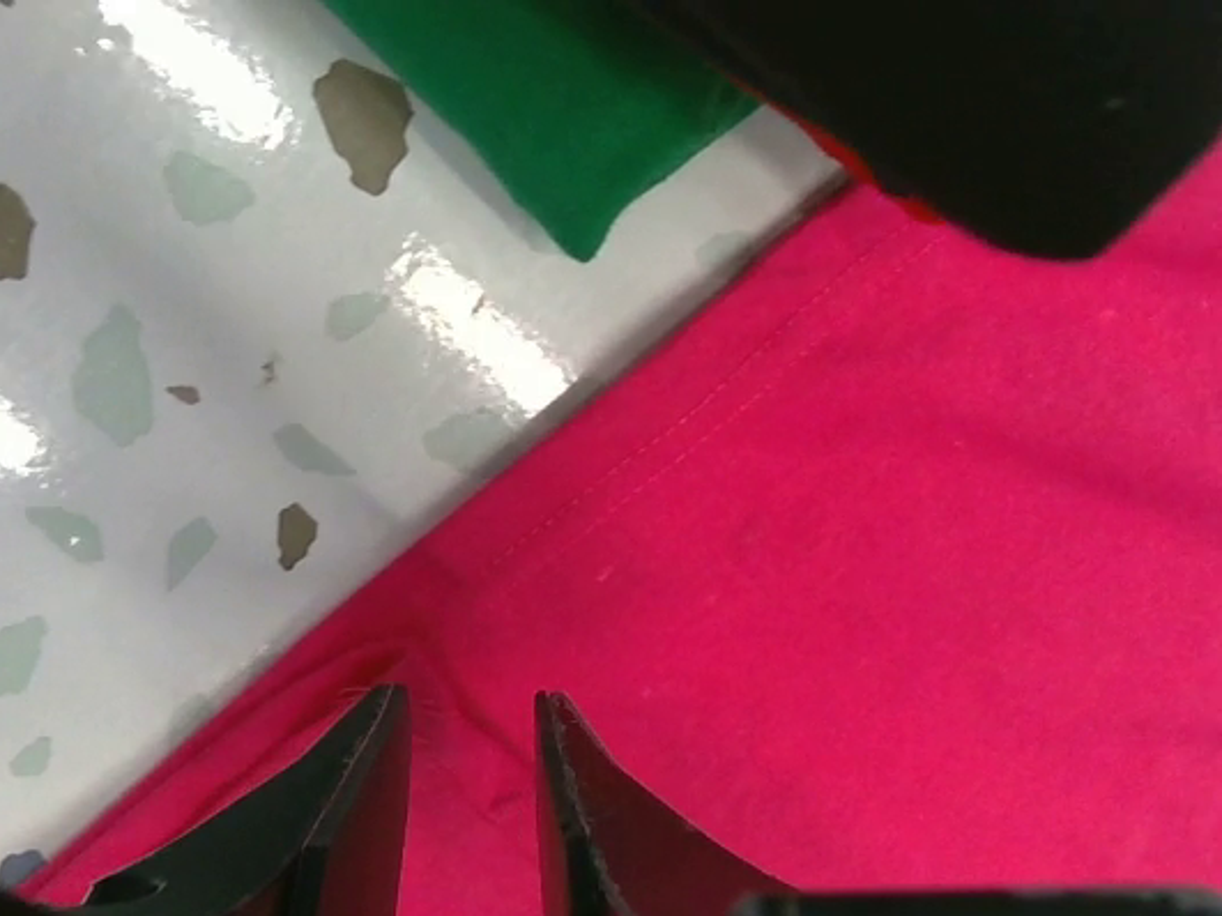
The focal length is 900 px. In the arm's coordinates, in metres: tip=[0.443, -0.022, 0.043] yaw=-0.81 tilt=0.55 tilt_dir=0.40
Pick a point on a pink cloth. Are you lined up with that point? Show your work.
Pink cloth: pixel (875, 569)
Going straight down, the gripper lands at: (443, 637)
Gap right in the image ≈ 0.094 m
Gap up in the image ≈ 0.007 m
Image right, in the arm's axes = (cos(yaw), sin(yaw)) = (cos(-0.81), sin(-0.81)) = (0.689, -0.724)
Image up, in the arm's axes = (-sin(yaw), cos(yaw)) = (0.724, 0.689)
Move = gap right × image right + gap up × image up = 0.094 × (0.689, -0.724) + 0.007 × (0.724, 0.689) = (0.070, -0.063) m
New position = tip + move = (0.443, -0.022) + (0.070, -0.063) = (0.513, -0.085) m
Length of the move = √(0.070² + (-0.063)²) = 0.094 m
Lined up (within 0.02 m)? 0.094 ≥ 0.02, so no
